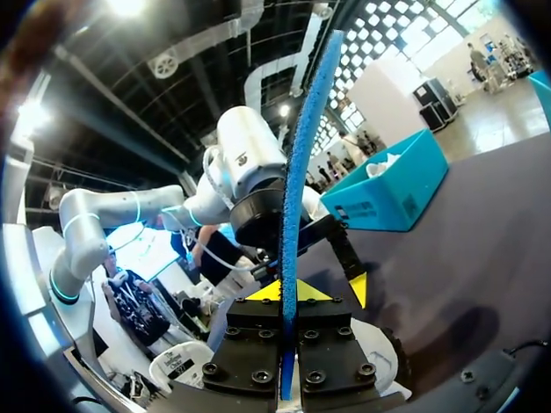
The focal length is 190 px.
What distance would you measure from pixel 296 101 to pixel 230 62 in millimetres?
3723

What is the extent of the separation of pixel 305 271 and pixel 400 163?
41.1 cm

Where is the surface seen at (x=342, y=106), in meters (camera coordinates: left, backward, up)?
(-2.550, -6.210, 3.978)

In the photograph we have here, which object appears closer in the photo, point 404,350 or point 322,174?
point 404,350

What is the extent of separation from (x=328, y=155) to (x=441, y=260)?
24.199 ft

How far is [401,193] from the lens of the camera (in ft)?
1.067

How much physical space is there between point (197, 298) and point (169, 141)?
4.953 meters

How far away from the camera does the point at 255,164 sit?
0.238 meters

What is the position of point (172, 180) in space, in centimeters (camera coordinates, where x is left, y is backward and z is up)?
(407.1, -646.5, 103.9)

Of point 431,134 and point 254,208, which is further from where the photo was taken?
point 431,134

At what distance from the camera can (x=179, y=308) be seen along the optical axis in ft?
8.215

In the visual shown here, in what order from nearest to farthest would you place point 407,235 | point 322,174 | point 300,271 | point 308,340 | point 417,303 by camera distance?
point 308,340, point 417,303, point 407,235, point 300,271, point 322,174

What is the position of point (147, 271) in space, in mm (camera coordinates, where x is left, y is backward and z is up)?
(1326, -1471, -645)

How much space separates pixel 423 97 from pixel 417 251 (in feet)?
19.066

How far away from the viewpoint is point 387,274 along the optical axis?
270 mm

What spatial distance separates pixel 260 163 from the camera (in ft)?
0.784

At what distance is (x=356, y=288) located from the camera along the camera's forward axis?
0.541ft

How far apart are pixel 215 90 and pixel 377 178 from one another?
19.448ft

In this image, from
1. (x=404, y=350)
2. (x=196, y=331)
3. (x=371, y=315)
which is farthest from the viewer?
(x=196, y=331)

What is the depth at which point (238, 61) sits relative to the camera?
13.285ft

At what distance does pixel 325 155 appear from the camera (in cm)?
704.2

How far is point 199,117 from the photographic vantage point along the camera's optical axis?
5268mm

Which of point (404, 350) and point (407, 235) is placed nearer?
point (404, 350)
